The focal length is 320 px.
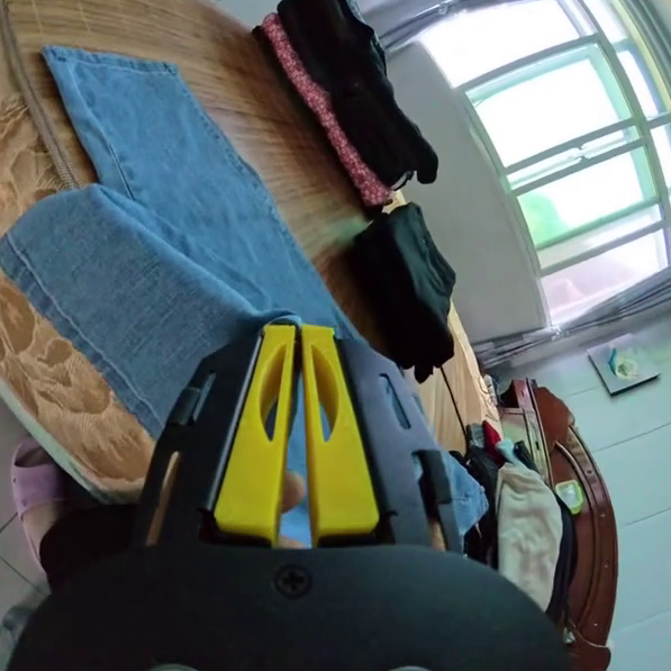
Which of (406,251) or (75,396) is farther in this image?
(406,251)

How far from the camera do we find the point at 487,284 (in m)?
3.02

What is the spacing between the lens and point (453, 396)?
1302 mm

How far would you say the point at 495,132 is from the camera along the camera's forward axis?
7.885 ft

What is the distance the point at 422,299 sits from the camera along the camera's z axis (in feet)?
2.31

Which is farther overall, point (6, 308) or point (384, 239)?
point (384, 239)

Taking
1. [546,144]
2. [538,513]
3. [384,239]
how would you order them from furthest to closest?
[546,144] > [538,513] > [384,239]

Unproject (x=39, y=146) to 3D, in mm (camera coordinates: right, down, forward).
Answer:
(-262, -176, 172)

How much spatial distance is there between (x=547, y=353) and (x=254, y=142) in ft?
12.12

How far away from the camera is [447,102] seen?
91.11 inches

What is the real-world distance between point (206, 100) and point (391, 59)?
109.98 inches

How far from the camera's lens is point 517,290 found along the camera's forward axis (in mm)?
2980

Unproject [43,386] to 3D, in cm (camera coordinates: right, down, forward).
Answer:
(-28.3, 5.1, 22.1)

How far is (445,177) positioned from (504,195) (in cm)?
57.9

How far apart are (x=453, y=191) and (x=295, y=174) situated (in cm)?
255.2

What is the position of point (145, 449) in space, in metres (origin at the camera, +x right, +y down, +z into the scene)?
(-0.180, 0.111, 0.258)

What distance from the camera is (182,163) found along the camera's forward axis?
1.064 feet

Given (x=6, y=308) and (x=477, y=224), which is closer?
(x=6, y=308)

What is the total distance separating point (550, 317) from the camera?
10.070 feet

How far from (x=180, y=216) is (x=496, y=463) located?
4.727 ft

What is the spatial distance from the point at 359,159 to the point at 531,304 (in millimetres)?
2917

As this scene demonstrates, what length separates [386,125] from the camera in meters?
0.80

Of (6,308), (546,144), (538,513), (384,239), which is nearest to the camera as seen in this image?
(6,308)
